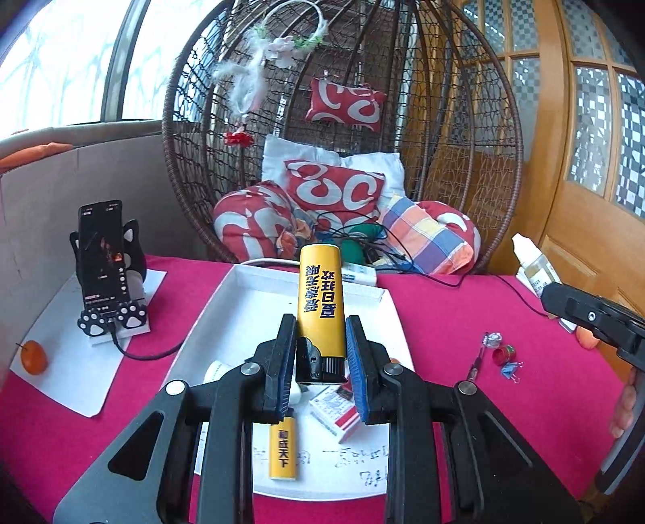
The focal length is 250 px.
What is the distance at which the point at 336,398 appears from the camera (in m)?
0.216

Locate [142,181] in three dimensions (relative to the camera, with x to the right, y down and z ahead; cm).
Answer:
(-47.9, -22.2, 52.1)

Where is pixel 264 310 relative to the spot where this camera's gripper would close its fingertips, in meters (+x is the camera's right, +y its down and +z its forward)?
(-0.081, 0.034, 0.228)

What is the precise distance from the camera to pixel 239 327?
31.8 centimetres

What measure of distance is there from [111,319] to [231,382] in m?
0.285

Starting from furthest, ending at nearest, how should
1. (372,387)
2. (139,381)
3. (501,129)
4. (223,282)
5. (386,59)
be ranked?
(386,59) → (501,129) → (223,282) → (139,381) → (372,387)

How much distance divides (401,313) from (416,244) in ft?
0.981

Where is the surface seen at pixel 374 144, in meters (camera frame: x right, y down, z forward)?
(0.247, -0.525, 0.989)

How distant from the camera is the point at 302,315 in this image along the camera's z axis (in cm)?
12.2

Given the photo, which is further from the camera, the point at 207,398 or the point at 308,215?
the point at 308,215

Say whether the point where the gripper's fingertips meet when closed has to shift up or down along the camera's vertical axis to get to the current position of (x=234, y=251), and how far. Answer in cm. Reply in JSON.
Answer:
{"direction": "up", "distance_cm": 5.9}

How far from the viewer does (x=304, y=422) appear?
21.6cm

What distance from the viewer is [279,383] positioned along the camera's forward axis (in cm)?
7.4

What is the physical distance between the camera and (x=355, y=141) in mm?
990

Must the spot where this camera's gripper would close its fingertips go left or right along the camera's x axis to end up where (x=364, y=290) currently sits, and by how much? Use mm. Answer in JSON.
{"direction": "right", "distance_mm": 74}

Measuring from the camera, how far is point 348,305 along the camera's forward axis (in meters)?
0.401

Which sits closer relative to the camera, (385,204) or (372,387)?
(372,387)

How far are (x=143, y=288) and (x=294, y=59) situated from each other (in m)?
0.634

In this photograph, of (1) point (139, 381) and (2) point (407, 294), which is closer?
(1) point (139, 381)

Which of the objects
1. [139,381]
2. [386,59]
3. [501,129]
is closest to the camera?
[139,381]

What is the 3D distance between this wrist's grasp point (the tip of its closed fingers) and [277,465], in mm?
149

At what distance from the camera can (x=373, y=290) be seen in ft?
1.294

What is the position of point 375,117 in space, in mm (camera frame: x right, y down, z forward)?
(229, -588, 860)

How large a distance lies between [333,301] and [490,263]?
0.891 metres

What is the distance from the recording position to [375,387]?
2.91 inches

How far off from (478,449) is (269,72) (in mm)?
1000

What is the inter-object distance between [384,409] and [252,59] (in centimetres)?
69.3
